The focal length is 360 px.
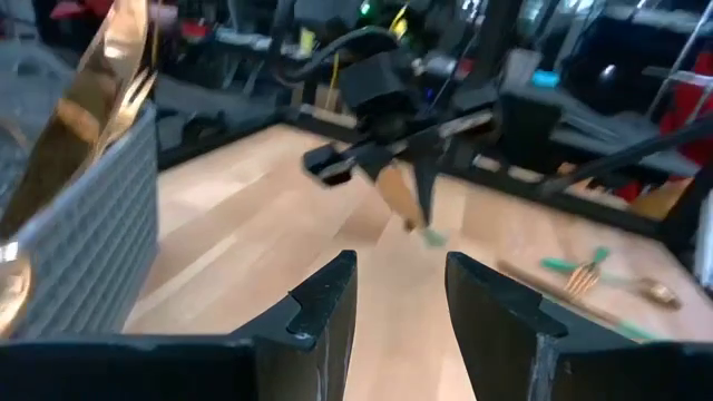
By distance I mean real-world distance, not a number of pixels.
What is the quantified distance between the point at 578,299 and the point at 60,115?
47.4 cm

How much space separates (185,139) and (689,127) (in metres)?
0.759

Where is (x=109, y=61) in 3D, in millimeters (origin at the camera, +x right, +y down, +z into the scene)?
(-97, -55, 139)

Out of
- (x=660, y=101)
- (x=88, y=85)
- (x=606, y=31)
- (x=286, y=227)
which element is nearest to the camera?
(x=88, y=85)

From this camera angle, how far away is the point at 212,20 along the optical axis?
2467 millimetres

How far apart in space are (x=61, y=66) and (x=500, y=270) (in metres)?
0.454

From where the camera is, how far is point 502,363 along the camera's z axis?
6.9 centimetres

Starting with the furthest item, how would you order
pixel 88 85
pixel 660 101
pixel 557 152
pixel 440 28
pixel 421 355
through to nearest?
pixel 660 101 > pixel 557 152 > pixel 440 28 > pixel 421 355 > pixel 88 85

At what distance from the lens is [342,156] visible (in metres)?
0.343

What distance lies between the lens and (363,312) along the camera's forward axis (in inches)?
12.67

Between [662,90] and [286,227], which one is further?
[662,90]

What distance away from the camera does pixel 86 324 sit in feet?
0.653

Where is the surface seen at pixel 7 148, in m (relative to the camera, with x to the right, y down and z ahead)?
(-0.219, -0.034, 0.222)

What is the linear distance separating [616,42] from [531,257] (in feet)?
10.790

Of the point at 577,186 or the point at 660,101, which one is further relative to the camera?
the point at 660,101

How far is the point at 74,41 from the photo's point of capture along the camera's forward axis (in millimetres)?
3248

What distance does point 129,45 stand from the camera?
0.453 ft

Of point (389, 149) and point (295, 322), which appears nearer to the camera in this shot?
point (295, 322)

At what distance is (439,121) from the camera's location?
31.7cm

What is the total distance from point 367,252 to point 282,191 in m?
0.161

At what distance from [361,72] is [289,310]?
24.9 centimetres

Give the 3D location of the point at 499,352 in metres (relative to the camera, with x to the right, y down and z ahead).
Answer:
(0.027, 0.029, 0.070)

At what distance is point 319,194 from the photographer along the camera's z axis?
0.502 m
